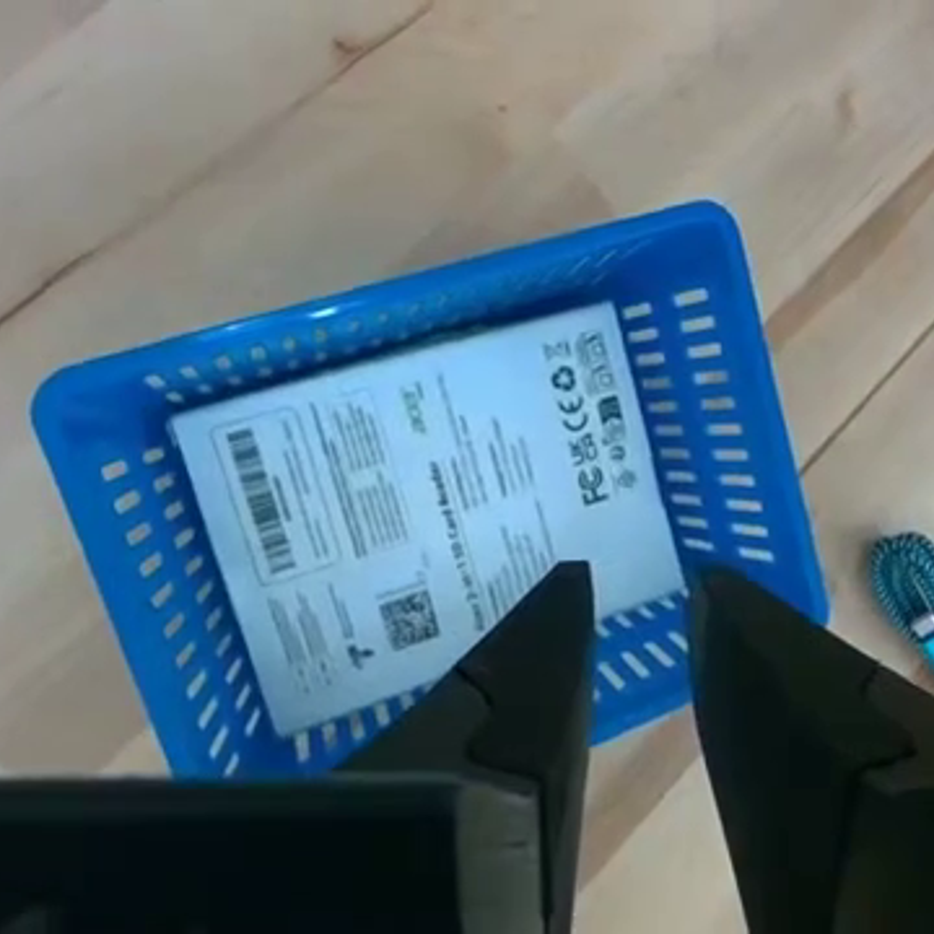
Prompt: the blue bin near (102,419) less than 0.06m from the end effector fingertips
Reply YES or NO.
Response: NO

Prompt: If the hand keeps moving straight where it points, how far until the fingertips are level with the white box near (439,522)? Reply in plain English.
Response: 0.111m.

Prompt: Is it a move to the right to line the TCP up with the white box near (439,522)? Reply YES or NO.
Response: NO

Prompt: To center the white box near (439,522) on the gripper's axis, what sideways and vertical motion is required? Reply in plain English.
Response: Move the gripper 0.048m to the left and 0.041m down.

